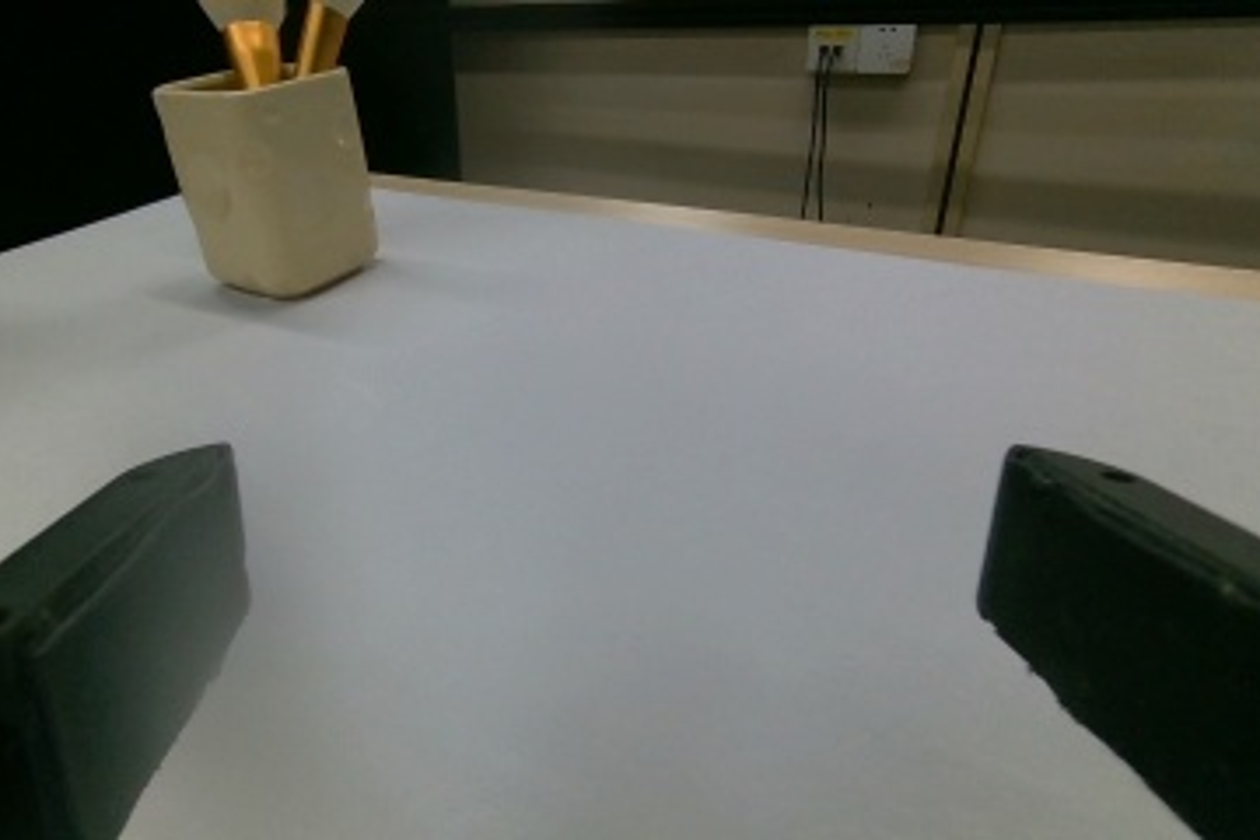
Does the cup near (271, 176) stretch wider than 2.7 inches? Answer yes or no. Yes.
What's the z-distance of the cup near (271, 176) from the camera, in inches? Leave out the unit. 14.8
